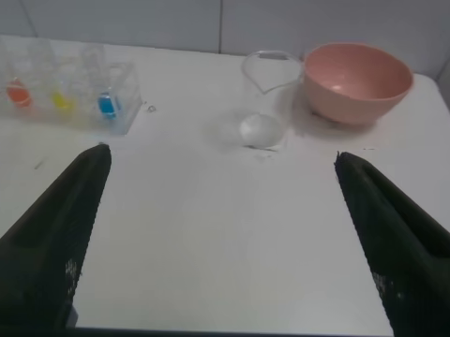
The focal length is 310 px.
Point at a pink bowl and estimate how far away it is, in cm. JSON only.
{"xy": [356, 80], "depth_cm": 48.5}
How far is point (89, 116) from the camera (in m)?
0.470
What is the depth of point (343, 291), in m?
0.305
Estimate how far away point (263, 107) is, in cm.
48.9
